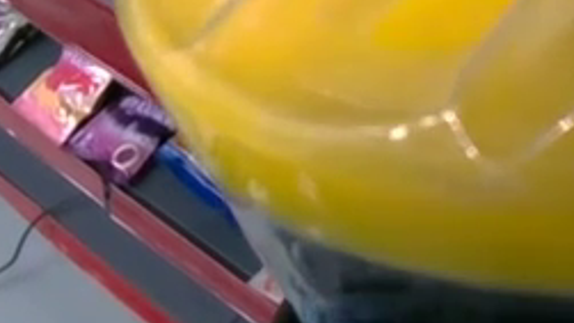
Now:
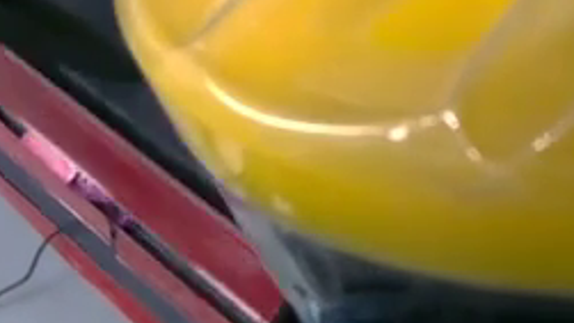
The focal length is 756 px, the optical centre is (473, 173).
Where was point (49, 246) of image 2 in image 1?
[34, 229]
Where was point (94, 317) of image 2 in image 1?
[82, 298]
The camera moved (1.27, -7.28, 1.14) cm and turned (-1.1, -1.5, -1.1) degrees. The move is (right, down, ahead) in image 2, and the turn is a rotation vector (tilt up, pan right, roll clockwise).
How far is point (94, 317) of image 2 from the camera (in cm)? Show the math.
In image 1: (82, 298)
Lens distortion: small
Corrected for the turn = (82, 298) rotated by (1.1, 1.5, 1.1) degrees = (106, 274)
Parallax in y = 274 − 317 = -43 px
Pixels from centre = 274 − 173 = 101 px
Depth = (focal length × move down − pixels from centre × move ahead) / parallax = (756 × (-7.28) − 101 × 1.14) / (-43) = (-5503.68 − 115.14) / (-43) = -5618.82 / (-43) = 130.7 cm
